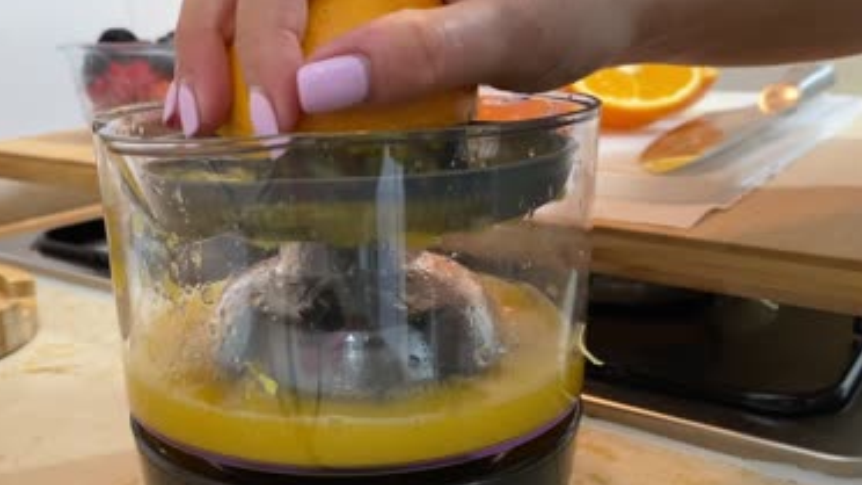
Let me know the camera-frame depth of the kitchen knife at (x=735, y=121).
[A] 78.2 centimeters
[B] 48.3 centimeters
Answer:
A
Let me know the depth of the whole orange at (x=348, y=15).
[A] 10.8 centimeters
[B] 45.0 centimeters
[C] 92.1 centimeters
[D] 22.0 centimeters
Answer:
B
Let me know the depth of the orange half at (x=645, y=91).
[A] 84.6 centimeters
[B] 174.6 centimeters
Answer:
A
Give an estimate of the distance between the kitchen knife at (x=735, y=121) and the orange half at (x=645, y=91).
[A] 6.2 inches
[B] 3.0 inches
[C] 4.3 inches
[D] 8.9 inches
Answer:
B
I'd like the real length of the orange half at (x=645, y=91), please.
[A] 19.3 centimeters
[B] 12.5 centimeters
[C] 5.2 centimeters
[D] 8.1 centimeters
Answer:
D
